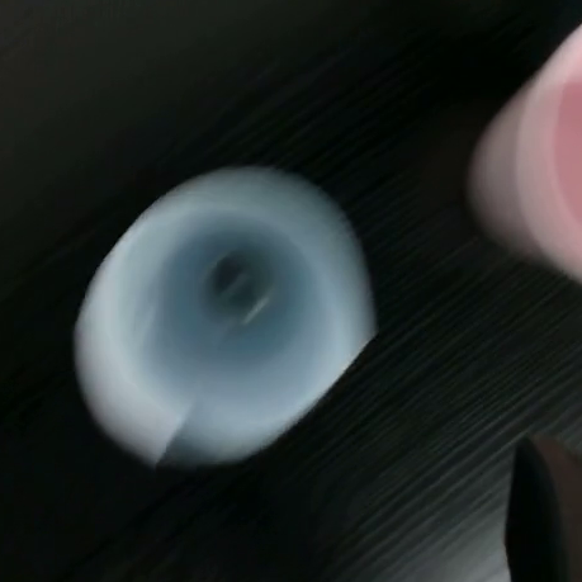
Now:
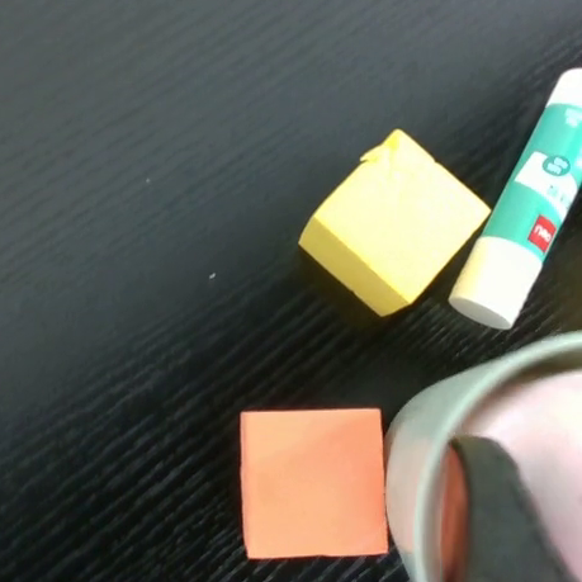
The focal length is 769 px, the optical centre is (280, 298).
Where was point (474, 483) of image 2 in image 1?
on the gripper
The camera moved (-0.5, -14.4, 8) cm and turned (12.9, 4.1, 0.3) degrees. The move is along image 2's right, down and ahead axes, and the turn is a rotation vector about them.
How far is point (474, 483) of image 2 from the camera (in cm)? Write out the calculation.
Match in image 1: it moves with the camera, so can't triangulate
Depth by eye ≈ 9.7 cm
